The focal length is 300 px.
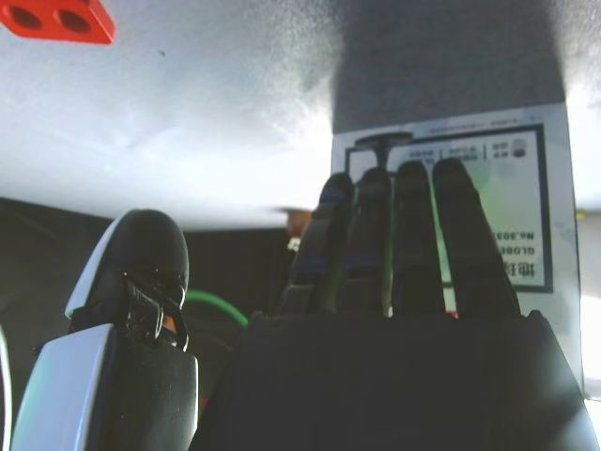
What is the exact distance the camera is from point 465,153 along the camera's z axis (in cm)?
15.7

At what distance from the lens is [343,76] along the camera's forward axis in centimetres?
13.9

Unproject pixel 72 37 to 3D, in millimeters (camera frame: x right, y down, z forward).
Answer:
(-95, -76, 115)

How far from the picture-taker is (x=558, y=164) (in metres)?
0.14

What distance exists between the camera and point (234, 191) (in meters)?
0.34

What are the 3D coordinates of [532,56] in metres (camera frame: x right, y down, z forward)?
(0.085, -0.070, 0.119)

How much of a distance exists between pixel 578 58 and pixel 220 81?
154 millimetres

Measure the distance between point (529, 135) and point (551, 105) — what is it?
0.058 feet

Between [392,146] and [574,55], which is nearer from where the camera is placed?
[574,55]

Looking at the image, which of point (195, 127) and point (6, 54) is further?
point (195, 127)

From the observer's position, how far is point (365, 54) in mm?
125

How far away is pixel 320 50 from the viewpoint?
0.12 meters

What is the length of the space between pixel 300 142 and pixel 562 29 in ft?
0.47

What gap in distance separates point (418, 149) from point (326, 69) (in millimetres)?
66

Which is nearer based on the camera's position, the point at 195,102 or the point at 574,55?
the point at 574,55

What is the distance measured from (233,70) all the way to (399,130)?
9.3cm

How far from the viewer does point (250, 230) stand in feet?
1.92

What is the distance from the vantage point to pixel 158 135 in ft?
0.69

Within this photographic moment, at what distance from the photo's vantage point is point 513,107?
0.15 m

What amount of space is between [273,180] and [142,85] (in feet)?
0.48

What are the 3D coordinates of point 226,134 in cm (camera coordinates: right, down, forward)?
(-6.1, -6.6, 20.4)
